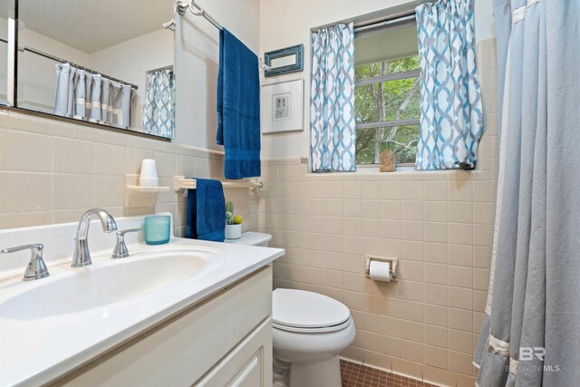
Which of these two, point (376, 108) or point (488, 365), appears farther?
point (376, 108)

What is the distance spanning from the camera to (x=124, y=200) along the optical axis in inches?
36.3

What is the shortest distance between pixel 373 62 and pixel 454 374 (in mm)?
1772

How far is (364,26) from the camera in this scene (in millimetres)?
1574

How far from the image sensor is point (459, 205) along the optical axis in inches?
50.2

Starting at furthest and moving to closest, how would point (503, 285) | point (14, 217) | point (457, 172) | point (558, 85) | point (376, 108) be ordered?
point (376, 108)
point (457, 172)
point (503, 285)
point (558, 85)
point (14, 217)

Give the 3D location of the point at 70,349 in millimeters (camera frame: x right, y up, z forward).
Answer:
(-289, -205, 343)

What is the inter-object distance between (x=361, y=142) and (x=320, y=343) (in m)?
1.16

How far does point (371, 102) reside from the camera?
164 cm

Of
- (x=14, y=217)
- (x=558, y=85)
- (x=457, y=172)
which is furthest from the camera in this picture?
(x=457, y=172)

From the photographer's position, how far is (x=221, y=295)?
631mm

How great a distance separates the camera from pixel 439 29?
1361mm

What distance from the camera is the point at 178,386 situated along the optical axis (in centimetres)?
51

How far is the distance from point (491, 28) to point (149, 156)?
65.5 inches

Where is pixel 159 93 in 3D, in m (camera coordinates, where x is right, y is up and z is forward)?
(-0.54, 0.41, 1.08)

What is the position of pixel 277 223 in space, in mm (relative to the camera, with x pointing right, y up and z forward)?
(-80, -195, 1698)

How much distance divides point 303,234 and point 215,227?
0.60m

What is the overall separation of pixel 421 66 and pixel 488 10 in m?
0.36

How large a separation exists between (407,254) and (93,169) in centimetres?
141

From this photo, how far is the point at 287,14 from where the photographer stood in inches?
66.7

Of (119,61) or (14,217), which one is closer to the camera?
(14,217)

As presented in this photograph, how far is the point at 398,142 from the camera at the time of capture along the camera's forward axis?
1.56 metres

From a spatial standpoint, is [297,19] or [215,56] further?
[297,19]
